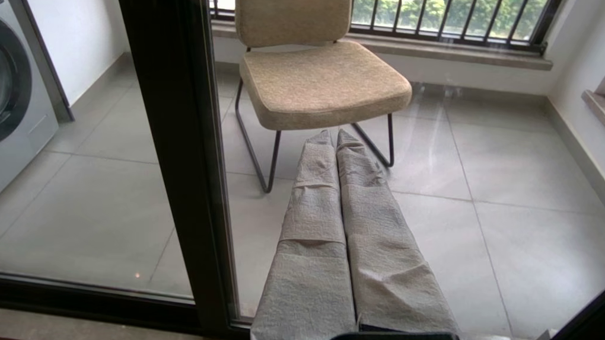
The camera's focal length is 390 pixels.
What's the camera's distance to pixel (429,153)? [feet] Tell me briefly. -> The depth of pixel (429,153) is 6.1 feet.
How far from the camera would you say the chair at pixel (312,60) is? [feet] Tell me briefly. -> In camera coordinates, the chair at pixel (312,60) has a depth of 5.6 feet.
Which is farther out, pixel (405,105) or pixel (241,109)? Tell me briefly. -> Comparing pixel (241,109) and pixel (405,105), the more distant object is pixel (241,109).
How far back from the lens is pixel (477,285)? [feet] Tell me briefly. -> Pixel (477,285) sits 4.5 feet from the camera.
